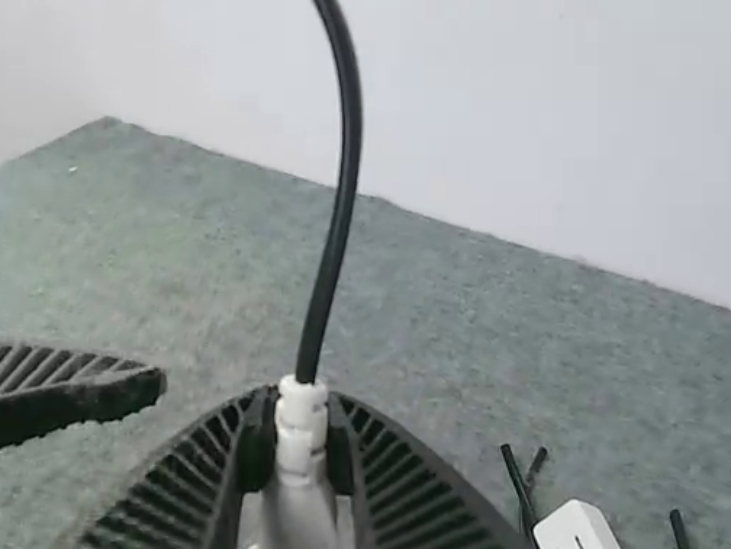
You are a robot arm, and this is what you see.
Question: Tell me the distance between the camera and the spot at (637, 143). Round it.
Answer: approximately 45 centimeters

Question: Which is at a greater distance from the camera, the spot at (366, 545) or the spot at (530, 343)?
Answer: the spot at (530, 343)

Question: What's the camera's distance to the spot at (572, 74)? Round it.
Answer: approximately 44 centimeters

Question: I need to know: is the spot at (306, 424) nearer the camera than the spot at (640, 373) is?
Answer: yes

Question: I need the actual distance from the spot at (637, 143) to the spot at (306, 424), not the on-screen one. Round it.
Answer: approximately 40 centimeters

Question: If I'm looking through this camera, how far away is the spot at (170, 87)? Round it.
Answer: approximately 66 centimeters

